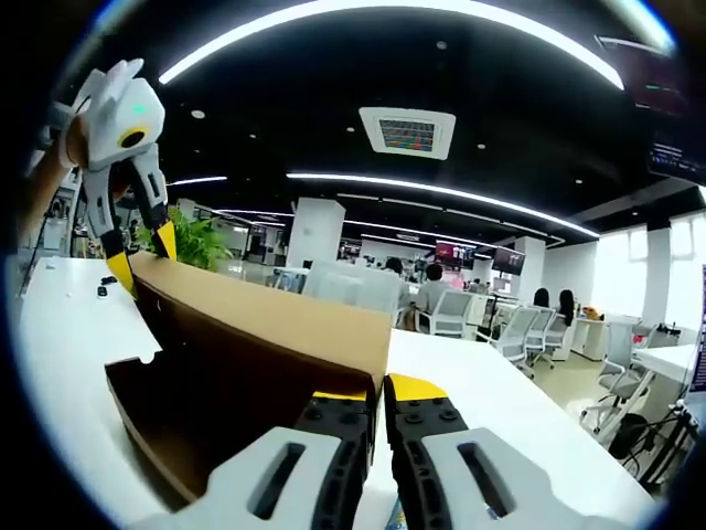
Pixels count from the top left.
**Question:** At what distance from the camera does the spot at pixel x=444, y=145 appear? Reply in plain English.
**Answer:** The camera is separated from the spot at pixel x=444, y=145 by 2.35 meters.

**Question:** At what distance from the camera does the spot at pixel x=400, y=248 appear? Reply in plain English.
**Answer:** The camera is separated from the spot at pixel x=400, y=248 by 4.22 meters.

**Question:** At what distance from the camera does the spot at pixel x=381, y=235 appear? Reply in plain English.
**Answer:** The camera is separated from the spot at pixel x=381, y=235 by 4.31 meters.

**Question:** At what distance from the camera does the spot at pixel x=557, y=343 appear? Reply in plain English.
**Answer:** The camera is separated from the spot at pixel x=557, y=343 by 2.45 meters.

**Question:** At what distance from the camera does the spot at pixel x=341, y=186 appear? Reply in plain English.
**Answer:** The camera is separated from the spot at pixel x=341, y=186 by 4.22 meters.

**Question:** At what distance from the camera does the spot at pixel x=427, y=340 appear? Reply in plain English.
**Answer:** The camera is separated from the spot at pixel x=427, y=340 by 0.89 meters.

